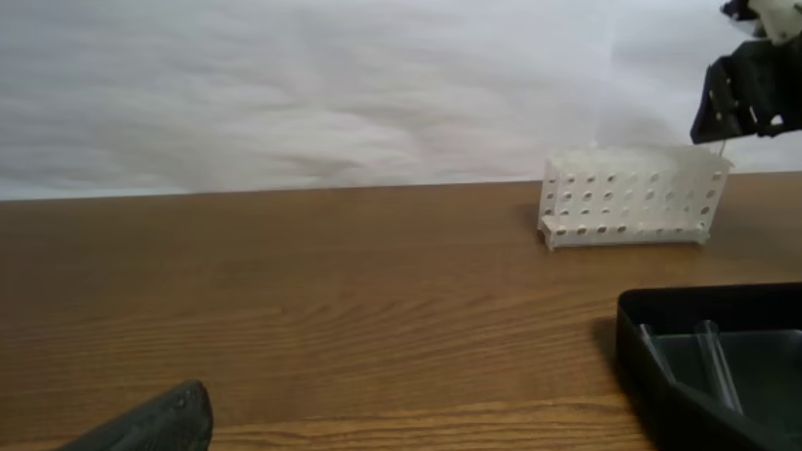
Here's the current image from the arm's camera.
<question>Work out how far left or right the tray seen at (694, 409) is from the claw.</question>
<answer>49 mm right</answer>
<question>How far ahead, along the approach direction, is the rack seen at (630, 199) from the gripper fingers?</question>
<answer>384 mm</answer>
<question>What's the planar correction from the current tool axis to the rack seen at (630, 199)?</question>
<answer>184 mm right / 98 mm down</answer>
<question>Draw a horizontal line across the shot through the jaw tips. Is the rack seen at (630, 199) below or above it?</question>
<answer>above</answer>
